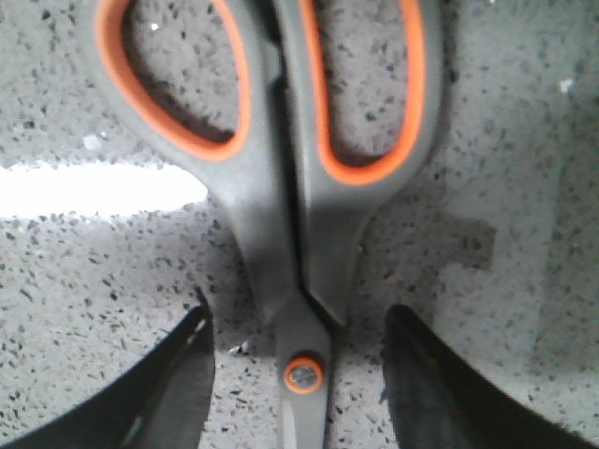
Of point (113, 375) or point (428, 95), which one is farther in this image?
point (113, 375)

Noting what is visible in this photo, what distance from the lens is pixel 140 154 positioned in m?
0.119

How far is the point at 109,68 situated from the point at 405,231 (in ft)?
0.268

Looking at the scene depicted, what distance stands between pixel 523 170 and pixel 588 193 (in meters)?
0.018

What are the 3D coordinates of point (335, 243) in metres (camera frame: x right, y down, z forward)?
(0.009, 0.007, 0.113)

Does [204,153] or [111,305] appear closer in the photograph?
[204,153]

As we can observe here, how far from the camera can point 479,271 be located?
4.87 inches

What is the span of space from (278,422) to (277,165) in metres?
0.078

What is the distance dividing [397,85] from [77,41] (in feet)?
0.250

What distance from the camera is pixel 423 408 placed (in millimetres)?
89

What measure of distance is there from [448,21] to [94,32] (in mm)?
80

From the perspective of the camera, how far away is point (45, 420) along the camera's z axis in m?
0.142

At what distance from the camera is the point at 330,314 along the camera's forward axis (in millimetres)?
120

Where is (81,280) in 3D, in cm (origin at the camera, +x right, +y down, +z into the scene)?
(-6.0, 1.8, 12.9)

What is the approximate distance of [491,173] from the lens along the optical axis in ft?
0.381

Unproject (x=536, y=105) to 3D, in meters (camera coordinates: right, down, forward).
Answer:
(0.057, -0.026, 0.111)

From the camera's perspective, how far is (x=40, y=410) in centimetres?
14.1

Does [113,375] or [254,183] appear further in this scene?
[113,375]

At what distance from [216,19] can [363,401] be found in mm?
111

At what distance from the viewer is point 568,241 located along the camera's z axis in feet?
0.396

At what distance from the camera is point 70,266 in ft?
0.419
